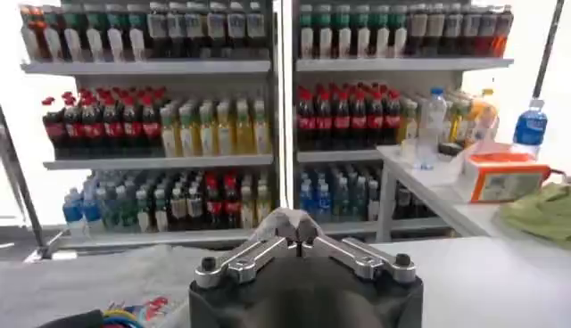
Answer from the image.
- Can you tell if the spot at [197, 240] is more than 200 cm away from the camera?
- No
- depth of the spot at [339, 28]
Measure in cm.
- 110.7 cm
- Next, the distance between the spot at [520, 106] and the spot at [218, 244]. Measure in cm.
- 166.7 cm
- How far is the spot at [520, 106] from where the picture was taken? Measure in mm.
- 1529 mm
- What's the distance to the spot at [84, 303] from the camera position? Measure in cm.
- 37.5 cm
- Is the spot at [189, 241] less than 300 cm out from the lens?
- Yes
